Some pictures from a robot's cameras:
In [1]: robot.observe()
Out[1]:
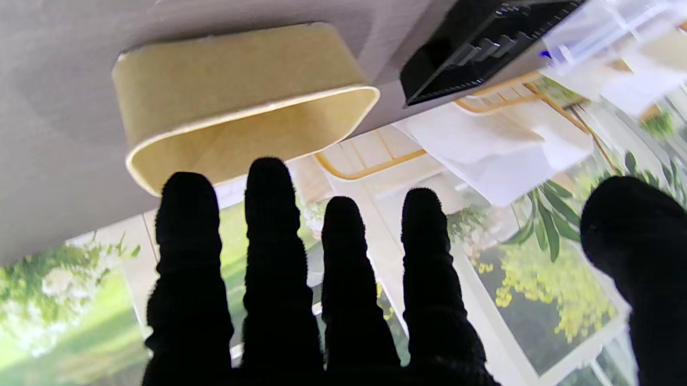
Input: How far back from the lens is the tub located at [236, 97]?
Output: It's 173 millimetres away.
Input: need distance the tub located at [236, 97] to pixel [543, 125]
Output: The distance is about 626 millimetres.
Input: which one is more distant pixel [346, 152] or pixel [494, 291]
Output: It's pixel [346, 152].
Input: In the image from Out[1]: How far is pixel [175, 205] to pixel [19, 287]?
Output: Approximately 461 millimetres.
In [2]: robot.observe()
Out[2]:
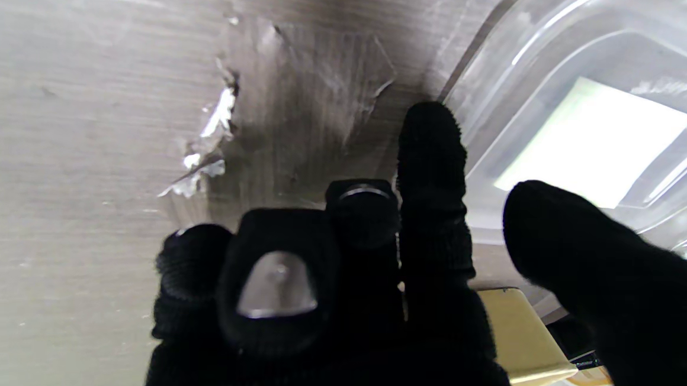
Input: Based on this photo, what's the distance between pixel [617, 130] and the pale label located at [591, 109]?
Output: That's roughly 23 millimetres.
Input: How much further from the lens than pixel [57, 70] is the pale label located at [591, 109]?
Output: Depth difference is 48 millimetres.
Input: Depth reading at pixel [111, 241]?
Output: 116 millimetres from the camera.
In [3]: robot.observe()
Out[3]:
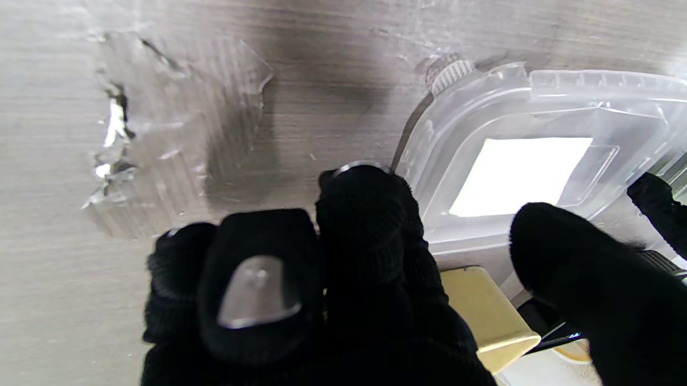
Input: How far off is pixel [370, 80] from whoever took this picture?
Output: 111 millimetres or so.
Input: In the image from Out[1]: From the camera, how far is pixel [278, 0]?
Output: Roughly 185 millimetres.
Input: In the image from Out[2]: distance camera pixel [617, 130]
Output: Depth: 130 millimetres.
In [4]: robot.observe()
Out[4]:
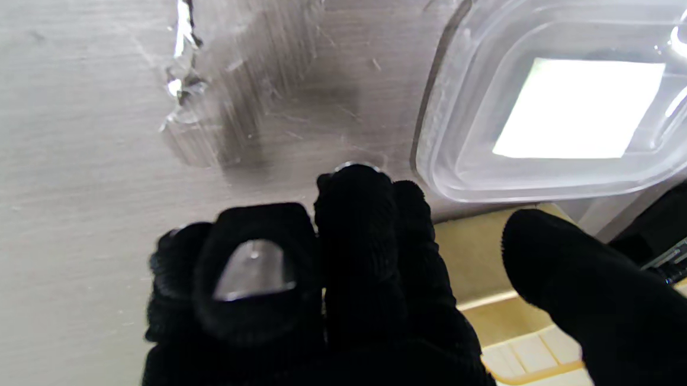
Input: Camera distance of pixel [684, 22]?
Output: 143 millimetres from the camera.
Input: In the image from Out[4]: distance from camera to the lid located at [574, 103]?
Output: I'd say 163 millimetres.
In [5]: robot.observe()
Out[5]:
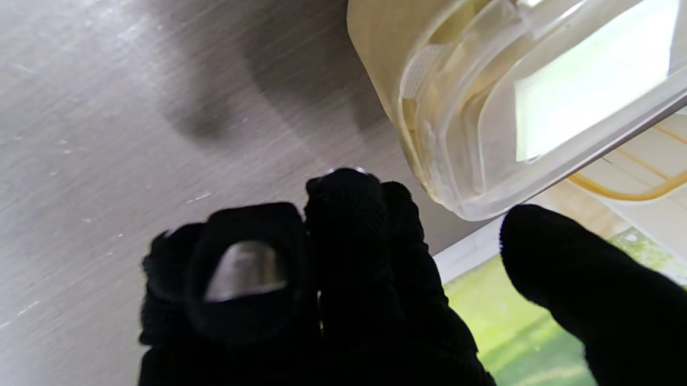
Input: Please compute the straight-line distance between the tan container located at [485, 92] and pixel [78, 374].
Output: Approximately 350 millimetres.
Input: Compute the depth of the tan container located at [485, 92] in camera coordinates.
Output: That's 105 millimetres.
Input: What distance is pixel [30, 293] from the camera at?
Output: Depth: 171 millimetres.
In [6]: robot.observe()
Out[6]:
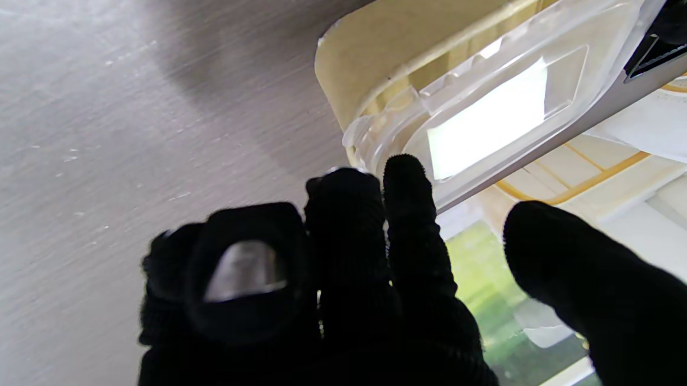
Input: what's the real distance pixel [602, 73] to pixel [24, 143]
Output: Somewhere around 291 millimetres.
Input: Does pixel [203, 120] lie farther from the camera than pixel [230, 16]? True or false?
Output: True
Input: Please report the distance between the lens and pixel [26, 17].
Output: I'd say 100 millimetres.
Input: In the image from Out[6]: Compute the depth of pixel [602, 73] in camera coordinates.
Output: Approximately 185 millimetres.
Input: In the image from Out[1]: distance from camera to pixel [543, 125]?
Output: Roughly 614 millimetres.
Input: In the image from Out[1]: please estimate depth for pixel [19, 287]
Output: The camera is 388 millimetres from pixel [19, 287].
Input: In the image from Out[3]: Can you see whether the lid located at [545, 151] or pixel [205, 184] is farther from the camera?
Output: The lid located at [545, 151] is more distant.
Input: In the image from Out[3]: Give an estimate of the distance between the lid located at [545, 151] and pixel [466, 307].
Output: Around 114 millimetres, point to point.
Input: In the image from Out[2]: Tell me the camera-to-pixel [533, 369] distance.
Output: Maybe 200 millimetres.
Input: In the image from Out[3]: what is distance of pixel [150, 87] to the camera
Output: The depth is 91 millimetres.
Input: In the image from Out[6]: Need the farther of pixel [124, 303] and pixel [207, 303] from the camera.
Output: The more distant is pixel [124, 303].
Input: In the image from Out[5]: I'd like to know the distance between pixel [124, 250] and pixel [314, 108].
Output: Around 130 millimetres.
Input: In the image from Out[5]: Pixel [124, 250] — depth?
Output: Its depth is about 176 millimetres.
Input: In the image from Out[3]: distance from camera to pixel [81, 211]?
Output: The camera is 112 millimetres from pixel [81, 211].
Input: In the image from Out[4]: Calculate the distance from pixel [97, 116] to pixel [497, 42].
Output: Approximately 148 millimetres.
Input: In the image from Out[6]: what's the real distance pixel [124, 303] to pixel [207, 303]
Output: ~251 millimetres
